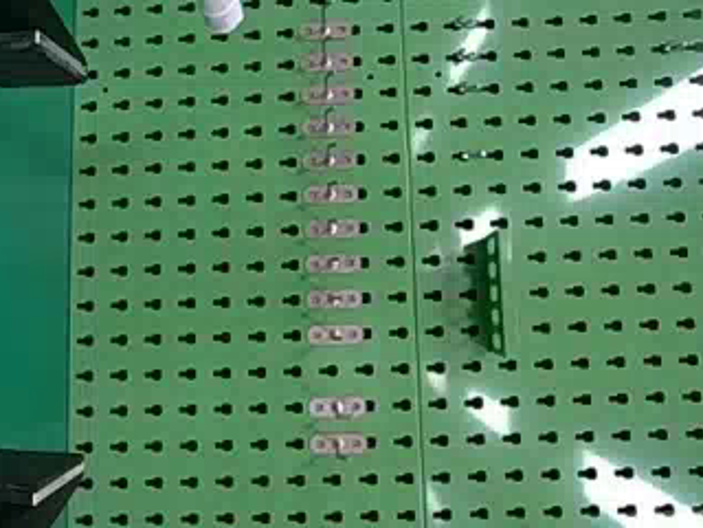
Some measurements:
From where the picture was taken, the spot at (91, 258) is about 0.669 m away.
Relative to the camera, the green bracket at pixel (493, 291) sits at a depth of 0.642 m.
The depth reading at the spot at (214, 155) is 0.689 m.
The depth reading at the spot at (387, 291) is 0.677 m.
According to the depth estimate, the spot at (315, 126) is 0.695 m from the camera.
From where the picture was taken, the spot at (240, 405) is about 0.656 m away.
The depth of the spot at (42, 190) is 0.612 m.
